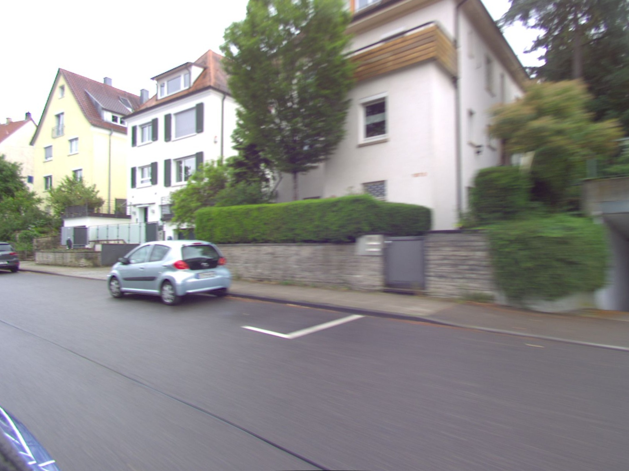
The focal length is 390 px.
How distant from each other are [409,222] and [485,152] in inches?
302

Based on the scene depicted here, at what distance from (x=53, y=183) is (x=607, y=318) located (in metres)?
43.2

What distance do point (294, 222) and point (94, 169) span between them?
29.5 metres

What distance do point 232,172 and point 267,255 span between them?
4593mm

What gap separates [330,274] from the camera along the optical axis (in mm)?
10461

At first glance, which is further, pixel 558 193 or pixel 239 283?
pixel 239 283

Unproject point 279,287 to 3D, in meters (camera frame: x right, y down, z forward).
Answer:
(-0.99, 1.43, 11.24)

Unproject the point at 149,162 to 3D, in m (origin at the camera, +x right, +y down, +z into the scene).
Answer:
(-11.18, -4.82, 26.98)

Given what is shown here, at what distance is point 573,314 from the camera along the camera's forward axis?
7020 millimetres

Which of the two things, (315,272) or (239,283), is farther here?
(239,283)

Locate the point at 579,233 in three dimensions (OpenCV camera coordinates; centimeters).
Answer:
(482, -3, 699)

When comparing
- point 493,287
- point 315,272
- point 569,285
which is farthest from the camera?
point 315,272

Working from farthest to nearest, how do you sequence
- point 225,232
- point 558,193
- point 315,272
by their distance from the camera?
point 225,232 > point 315,272 > point 558,193

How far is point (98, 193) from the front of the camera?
31.3 m

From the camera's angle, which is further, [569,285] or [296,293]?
[296,293]

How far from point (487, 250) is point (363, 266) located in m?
3.04

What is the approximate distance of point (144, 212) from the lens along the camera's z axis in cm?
2789

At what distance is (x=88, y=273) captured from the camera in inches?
720

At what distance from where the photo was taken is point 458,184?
13607 millimetres

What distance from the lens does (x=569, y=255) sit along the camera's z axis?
682cm

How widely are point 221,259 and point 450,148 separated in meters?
8.46

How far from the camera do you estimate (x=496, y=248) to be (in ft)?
25.1

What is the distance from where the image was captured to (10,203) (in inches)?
1224
